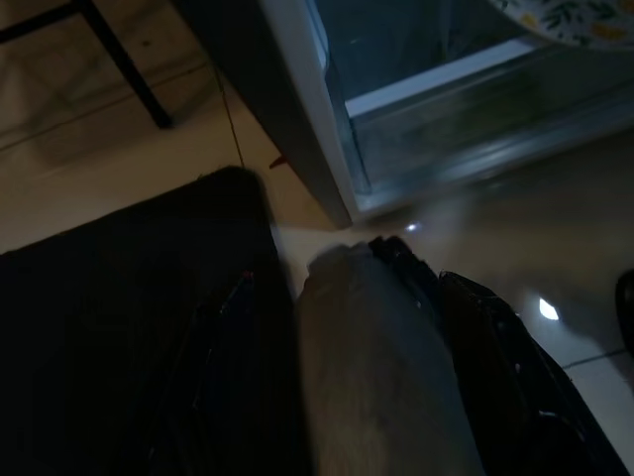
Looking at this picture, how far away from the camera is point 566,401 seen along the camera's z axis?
6.5cm

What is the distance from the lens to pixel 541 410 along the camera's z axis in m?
0.063

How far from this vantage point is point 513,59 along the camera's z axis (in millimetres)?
199

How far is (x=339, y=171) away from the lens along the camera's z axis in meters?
0.230

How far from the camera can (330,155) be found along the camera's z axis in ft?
0.683

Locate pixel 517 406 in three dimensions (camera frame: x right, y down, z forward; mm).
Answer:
(33, 28, 67)

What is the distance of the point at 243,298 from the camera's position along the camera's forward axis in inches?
3.85

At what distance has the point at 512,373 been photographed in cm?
6.9

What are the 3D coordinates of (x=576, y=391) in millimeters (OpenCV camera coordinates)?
(44, 26, 68)

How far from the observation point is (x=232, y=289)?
92mm

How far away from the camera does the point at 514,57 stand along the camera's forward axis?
0.196 meters
